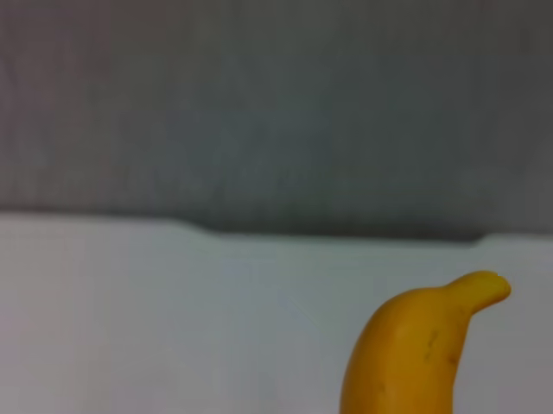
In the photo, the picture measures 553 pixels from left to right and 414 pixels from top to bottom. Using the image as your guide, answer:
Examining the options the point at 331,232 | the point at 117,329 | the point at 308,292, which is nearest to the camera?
the point at 117,329

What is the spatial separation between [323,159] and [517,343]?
0.253 metres

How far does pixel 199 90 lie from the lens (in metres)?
0.472

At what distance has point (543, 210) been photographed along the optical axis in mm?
632

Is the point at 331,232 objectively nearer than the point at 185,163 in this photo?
No

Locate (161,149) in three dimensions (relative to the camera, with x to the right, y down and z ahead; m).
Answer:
(-0.105, -0.057, 0.505)

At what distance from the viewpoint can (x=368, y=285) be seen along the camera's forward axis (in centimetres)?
52.0

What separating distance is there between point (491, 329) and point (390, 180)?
17.7cm

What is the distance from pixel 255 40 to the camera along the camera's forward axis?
17.70 inches

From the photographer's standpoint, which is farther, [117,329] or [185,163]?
[185,163]

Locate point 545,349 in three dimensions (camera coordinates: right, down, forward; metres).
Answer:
(0.256, 0.131, 0.495)

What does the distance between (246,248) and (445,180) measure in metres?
0.233

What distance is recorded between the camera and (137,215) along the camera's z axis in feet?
1.805

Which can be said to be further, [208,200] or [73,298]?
[208,200]

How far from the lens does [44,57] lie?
438 mm

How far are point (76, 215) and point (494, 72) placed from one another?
1.414 ft

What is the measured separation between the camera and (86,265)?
1.553 ft

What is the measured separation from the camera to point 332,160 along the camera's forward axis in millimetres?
540

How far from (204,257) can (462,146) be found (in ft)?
0.954

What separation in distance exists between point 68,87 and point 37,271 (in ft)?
0.529

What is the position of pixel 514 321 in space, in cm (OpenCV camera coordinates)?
(24.0, 11.1, 52.3)

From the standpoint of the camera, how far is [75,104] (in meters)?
0.466

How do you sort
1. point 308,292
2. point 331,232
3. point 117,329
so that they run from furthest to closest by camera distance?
1. point 331,232
2. point 308,292
3. point 117,329
